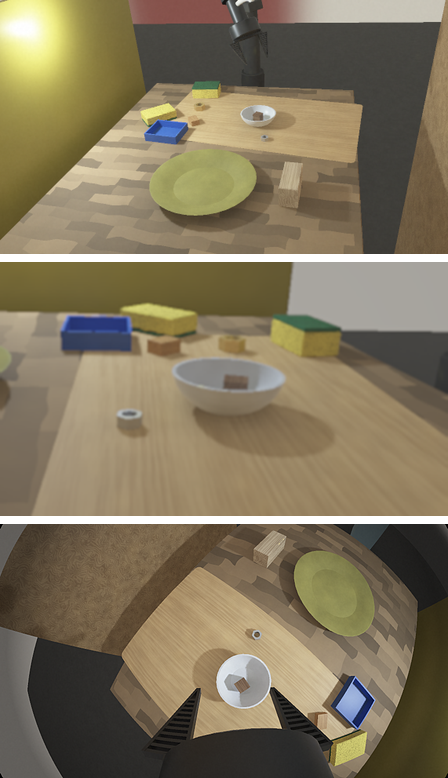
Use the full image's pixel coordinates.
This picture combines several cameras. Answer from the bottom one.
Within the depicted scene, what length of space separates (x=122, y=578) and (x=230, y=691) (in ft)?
1.657

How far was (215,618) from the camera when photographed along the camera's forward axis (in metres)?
0.358

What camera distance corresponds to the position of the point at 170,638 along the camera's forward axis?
36.6 cm

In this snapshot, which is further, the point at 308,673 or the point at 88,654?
the point at 88,654

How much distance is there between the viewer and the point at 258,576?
36.0cm

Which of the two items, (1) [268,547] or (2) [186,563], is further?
(2) [186,563]

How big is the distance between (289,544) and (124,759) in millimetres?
2212

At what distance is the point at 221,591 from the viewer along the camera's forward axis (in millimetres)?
366

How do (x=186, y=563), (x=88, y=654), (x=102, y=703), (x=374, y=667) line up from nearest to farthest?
(x=374, y=667)
(x=186, y=563)
(x=102, y=703)
(x=88, y=654)

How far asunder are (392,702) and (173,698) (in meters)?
0.603

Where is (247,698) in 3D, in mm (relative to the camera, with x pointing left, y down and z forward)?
(-47, 96, 311)

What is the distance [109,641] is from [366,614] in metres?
0.883

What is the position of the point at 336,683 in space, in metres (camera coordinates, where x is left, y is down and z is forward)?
(-0.257, 0.075, 0.294)

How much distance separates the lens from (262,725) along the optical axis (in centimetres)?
30.7

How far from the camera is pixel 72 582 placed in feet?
0.894

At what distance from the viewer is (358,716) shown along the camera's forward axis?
0.877 feet

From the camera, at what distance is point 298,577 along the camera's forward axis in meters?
0.324
